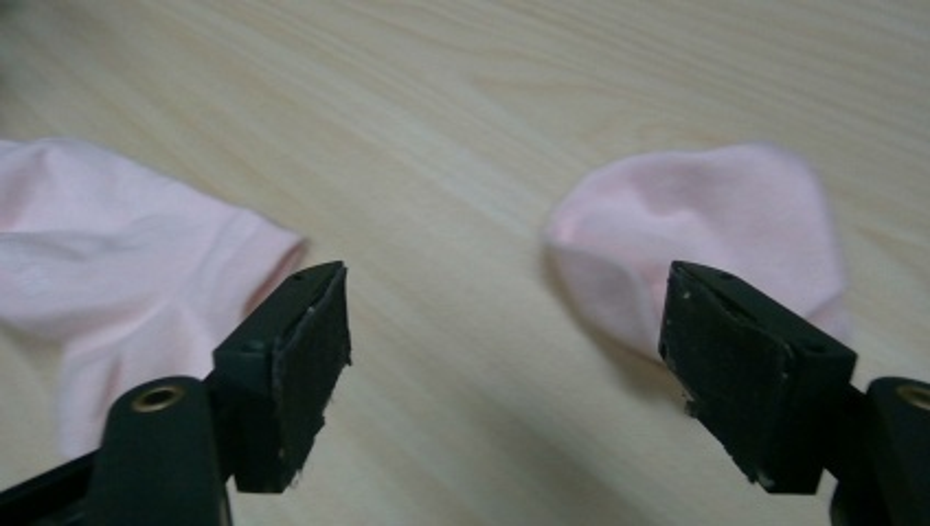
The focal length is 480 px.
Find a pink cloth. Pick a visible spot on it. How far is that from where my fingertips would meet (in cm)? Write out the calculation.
Where the fingertips would meet: at (501, 290), depth ~ 11.2 cm
Pink cloth: at (141, 264), depth ~ 18.5 cm
Forward = object depth - fingertip depth = 18.5 - 11.2 = 7.3 cm
Right of the fingertips ~ -13.5 cm
Down from the fingertips ~ -0.6 cm
Distance = sqrt(forward**2 + right**2 + down**2) = sqrt(7.3**2 + (-13.5)**2 + (-0.6)**2) = 15.4 cm
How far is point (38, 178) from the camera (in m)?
0.212
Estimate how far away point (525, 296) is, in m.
0.164
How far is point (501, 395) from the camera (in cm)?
15.0
